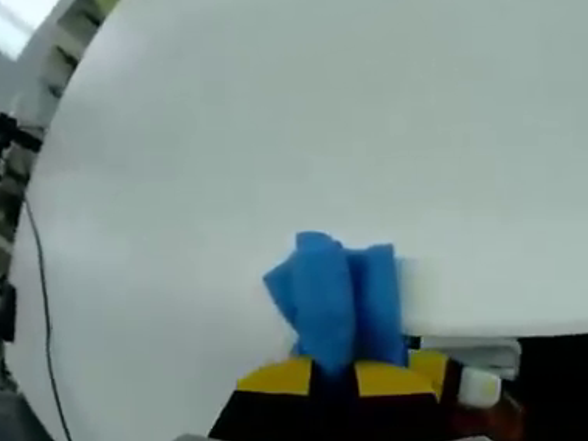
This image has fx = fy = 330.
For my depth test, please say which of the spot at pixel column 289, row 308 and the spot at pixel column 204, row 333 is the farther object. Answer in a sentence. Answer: It would be the spot at pixel column 204, row 333.
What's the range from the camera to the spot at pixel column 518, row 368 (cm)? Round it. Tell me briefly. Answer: Maybe 10 centimeters.
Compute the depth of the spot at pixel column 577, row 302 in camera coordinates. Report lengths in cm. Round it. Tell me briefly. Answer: Estimated at 9 centimeters.
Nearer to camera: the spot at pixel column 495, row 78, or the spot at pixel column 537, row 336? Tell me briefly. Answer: Closer: the spot at pixel column 537, row 336
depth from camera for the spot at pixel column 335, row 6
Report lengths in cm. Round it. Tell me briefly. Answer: Depth: 21 centimeters.
